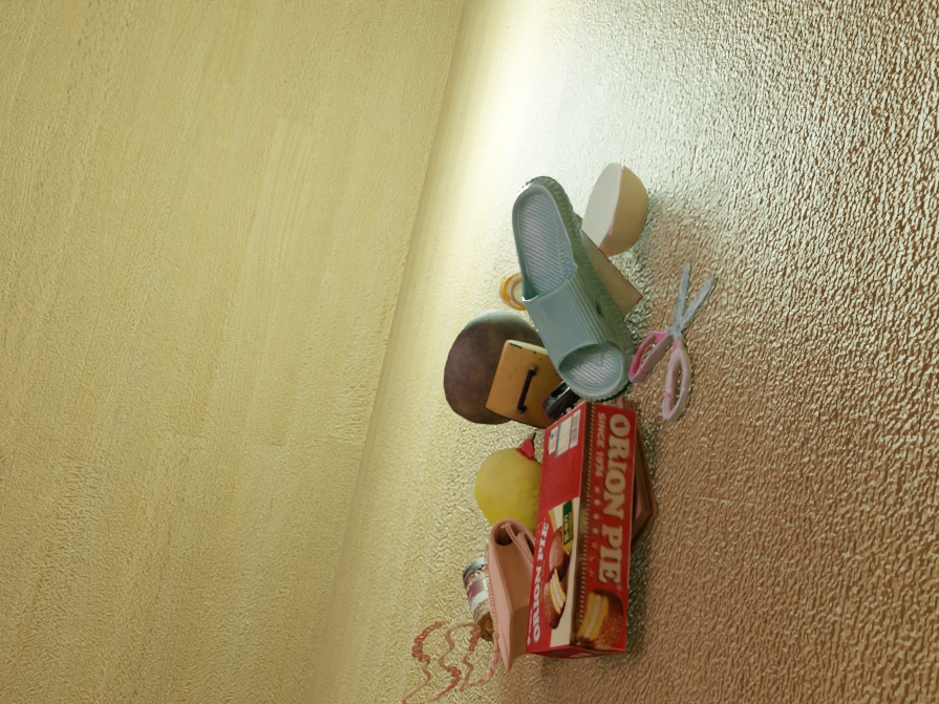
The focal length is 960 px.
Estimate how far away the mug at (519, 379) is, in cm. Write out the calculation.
Edges: (537, 345), (516, 421)
Actual span across the view ~ 10.1 cm
Span in the image = sqrt((537 - 516)**2 + (421 - 345)**2) = 79 px
Distance = focal length * actual span / span in the image = 960 * 10.1 / 79 = 122.7 cm
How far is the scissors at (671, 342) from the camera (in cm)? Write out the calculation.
Edges: (710, 279), (675, 420)
Actual span across the view ~ 14.3 cm
Span in the image = sqrt((710 - 675)**2 + (420 - 279)**2) = 145 px
Distance = focal length * actual span / span in the image = 960 * 14.3 / 145 = 94.7 cm
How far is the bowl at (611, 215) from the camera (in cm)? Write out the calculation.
Edges: (615, 163), (615, 255)
Actual span across the view ~ 10.9 cm
Span in the image = 255 - 163 = 92 px
Distance = focal length * actual span / span in the image = 960 * 10.9 / 92 = 113.7 cm
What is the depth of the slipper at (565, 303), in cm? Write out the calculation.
Edges: (521, 193), (615, 397)
Actual span across the view ~ 25.1 cm
Span in the image = sqrt((615 - 521)**2 + (397 - 193)**2) = 225 px
Distance = focal length * actual span / span in the image = 960 * 25.1 / 225 = 107.1 cm
